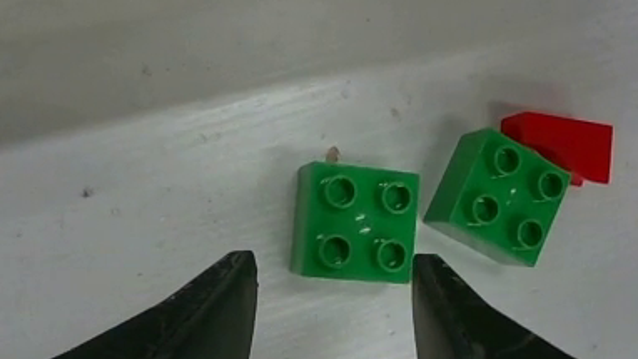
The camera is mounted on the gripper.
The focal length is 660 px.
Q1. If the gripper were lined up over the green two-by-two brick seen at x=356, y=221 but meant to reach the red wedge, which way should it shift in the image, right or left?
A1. right

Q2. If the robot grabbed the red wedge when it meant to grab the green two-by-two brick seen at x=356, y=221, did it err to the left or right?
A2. right

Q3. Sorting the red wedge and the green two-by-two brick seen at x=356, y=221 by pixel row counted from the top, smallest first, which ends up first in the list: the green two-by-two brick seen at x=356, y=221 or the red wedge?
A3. the red wedge

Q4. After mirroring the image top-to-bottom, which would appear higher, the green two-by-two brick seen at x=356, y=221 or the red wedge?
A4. the green two-by-two brick

